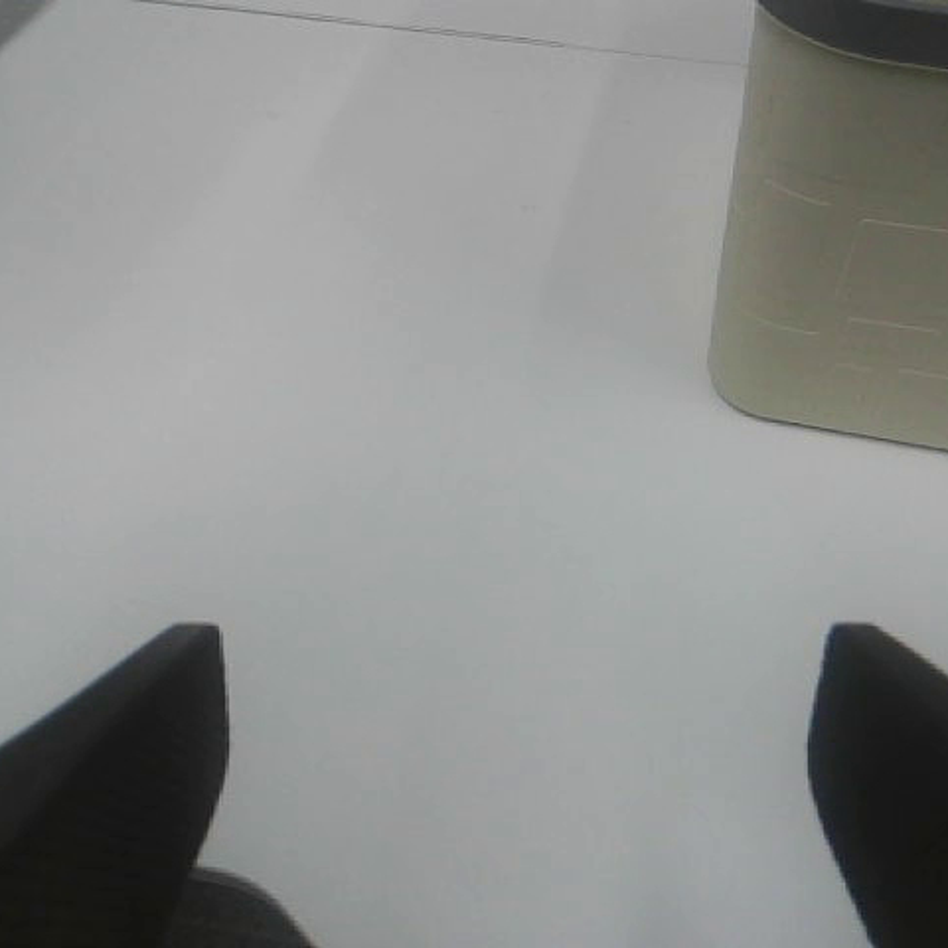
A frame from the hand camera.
* **required lateral move for the beige bin at pixel (935, 259):** Right.
* **the beige bin at pixel (935, 259) depth value:** 376 millimetres.
* **vertical aim offset for the beige bin at pixel (935, 259), gripper frame:** 2 millimetres up.
